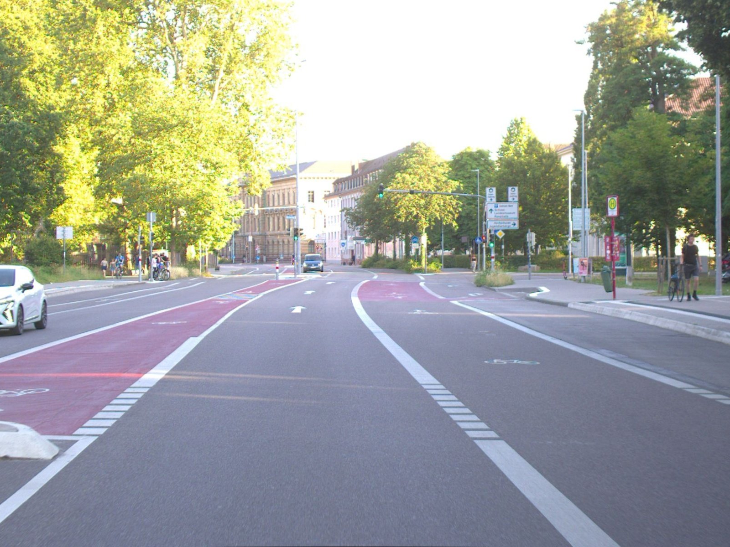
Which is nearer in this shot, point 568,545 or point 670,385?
point 568,545

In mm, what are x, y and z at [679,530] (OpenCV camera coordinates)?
(1770, 1439, 8833)

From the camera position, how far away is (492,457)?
39.0 feet

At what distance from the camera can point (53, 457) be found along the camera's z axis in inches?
452

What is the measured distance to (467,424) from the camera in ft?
47.2

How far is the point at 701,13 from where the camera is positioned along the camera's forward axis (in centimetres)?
2559

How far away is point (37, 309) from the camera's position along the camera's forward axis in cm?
3193

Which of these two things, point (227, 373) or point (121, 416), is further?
point (227, 373)

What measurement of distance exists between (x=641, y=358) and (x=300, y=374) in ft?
21.6

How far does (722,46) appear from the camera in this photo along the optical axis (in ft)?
87.3

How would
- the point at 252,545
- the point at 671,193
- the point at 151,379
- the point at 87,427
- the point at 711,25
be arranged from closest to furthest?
1. the point at 252,545
2. the point at 87,427
3. the point at 151,379
4. the point at 711,25
5. the point at 671,193

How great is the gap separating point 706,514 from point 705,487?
4.29ft

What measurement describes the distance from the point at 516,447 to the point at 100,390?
6.52 m

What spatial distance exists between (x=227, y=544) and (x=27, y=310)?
24209mm

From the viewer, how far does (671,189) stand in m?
53.8

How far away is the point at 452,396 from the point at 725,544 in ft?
28.3

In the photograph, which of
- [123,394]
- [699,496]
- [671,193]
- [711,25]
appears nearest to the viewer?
[699,496]

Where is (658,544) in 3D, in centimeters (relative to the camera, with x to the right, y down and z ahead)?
(157, 144, 842)

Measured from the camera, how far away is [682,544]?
8349mm

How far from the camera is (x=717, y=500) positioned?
10.00m

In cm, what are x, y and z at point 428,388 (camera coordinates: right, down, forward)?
(74, 132, 1819)

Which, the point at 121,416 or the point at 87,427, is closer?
the point at 87,427

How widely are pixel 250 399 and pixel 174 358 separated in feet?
21.1
